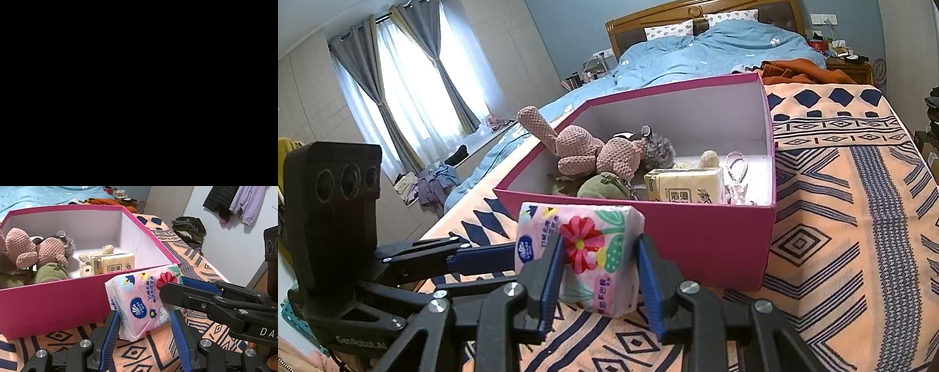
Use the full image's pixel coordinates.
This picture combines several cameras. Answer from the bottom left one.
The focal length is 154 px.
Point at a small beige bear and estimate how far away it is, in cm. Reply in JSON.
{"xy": [85, 261], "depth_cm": 28.7}
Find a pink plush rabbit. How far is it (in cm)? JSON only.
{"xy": [28, 248], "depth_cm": 18.4}
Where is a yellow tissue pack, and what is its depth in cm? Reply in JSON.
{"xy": [115, 261], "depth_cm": 24.2}
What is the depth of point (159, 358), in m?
0.215
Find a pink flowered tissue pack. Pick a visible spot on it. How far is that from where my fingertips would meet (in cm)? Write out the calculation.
Where the fingertips would meet: pixel (146, 315), depth ≈ 13.1 cm
Pink flowered tissue pack: pixel (143, 298), depth ≈ 11.9 cm
Forward = object depth − fingertip depth = 11.9 − 13.1 = -1.2 cm
Right of the fingertips ≈ -0.2 cm
Down from the fingertips ≈ -1.6 cm
Distance = √(forward² + right² + down²) = √((-1.2)² + (-0.2)² + (-1.6)²) = 2.0 cm
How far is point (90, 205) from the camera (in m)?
0.316
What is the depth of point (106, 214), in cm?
35.4
